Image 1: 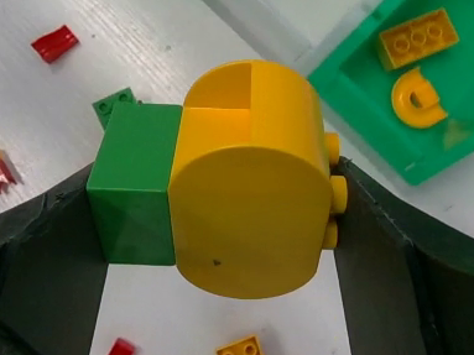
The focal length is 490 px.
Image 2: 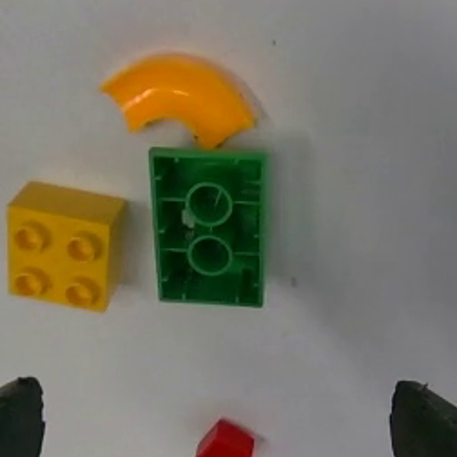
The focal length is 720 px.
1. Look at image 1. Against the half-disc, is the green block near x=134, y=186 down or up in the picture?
down
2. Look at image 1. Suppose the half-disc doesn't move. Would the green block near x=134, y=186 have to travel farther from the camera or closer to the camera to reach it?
farther
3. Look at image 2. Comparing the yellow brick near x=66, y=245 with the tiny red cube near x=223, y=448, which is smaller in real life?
the tiny red cube
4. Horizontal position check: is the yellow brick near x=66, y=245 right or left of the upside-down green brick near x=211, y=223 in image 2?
left
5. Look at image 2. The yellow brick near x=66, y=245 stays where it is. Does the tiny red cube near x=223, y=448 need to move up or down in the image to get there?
up
